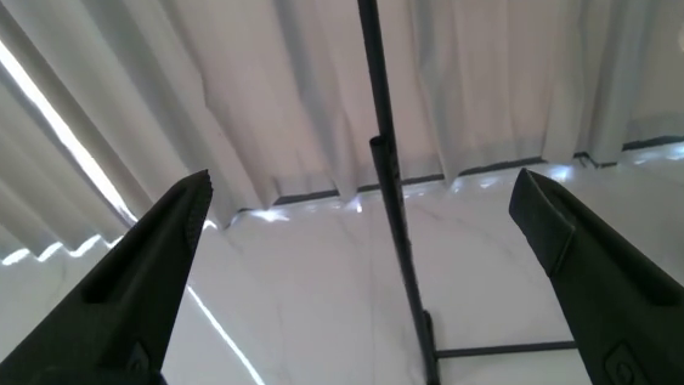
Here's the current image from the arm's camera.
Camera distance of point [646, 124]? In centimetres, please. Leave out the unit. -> 137.3
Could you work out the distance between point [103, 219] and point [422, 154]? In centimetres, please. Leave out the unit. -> 133.3
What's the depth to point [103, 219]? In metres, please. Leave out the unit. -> 1.618
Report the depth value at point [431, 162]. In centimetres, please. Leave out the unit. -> 151.2
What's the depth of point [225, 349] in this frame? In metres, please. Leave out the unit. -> 1.182
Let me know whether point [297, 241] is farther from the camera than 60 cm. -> yes
